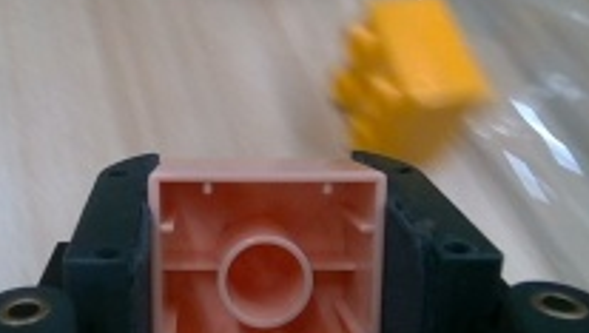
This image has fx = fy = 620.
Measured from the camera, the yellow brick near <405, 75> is 14 centimetres away.
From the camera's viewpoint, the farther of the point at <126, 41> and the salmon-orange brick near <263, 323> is the point at <126, 41>.
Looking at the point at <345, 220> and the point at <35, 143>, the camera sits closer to the point at <345, 220>.
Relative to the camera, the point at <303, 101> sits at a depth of 17 centimetres.
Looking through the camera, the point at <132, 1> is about 18 centimetres away.
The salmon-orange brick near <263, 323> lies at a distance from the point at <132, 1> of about 13 centimetres.
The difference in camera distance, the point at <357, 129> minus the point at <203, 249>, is 8 centimetres.
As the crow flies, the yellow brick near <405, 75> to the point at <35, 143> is 9 centimetres.
